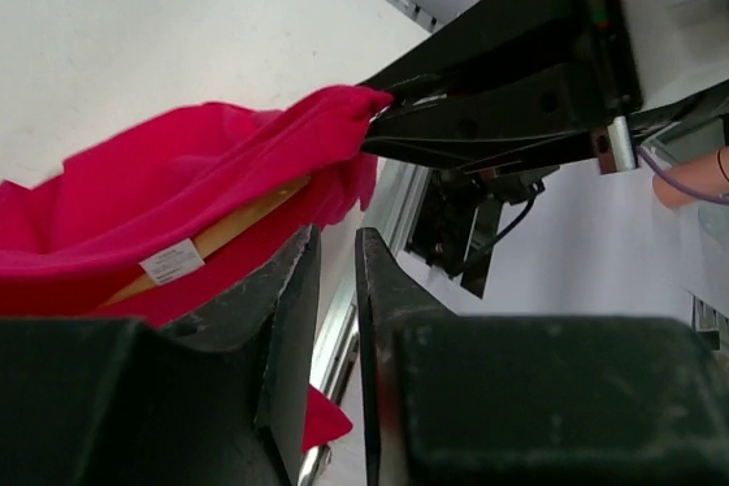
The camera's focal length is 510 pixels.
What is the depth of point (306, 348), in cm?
11.7
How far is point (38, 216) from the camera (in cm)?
37.9
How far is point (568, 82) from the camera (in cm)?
15.9
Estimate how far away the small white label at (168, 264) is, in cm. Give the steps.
Actual span: about 2.5 cm
Edge pixels: (149, 274), (196, 251)
Span in the image = sqrt((196 - 149)^2 + (274 - 251)^2) = 52 px
Distance from the camera = focal length * actual span / span in the image = 510 * 2.5 / 52 = 24.5 cm
